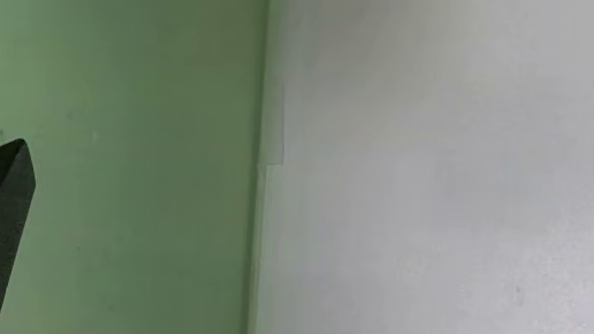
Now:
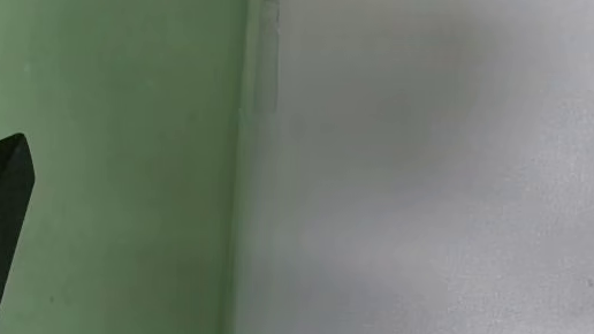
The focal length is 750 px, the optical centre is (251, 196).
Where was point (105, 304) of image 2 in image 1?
[151, 312]
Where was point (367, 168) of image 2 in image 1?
[349, 205]
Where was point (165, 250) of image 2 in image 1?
[197, 269]
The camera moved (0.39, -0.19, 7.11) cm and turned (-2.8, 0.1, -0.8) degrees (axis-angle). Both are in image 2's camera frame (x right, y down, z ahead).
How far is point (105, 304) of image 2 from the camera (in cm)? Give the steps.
Match in image 1: (151, 312)
Lens distortion: small
With the camera's turn undone = (151, 312) rotated by (2.8, -0.1, 0.8) degrees = (149, 273)
Parallax in x = 149 - 105 = 44 px
Pixels from centre = 149 - 251 = -102 px
Depth = (focal length · move right - pixels from centre · move ahead) / parallax = (750 · 0.39 - (-102) · 7.11) / 44 = (292.5 - (-725.22)) / 44 = 1017.72 / 44 = 23.1 cm
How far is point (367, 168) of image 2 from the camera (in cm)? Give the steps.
Match in image 1: (349, 205)
Lens distortion: small
With the camera's turn undone = (349, 205) rotated by (2.8, -0.1, 0.8) degrees = (348, 170)
Parallax in x = 348 - 367 = -19 px
Pixels from centre = 348 - 251 = 97 px
Depth = (focal length · move right - pixels from centre · move ahead) / parallax = (750 · 0.39 - 97 · 7.11) / (-19) = (292.5 - 689.67) / (-19) = -397.17 / (-19) = 20.9 cm
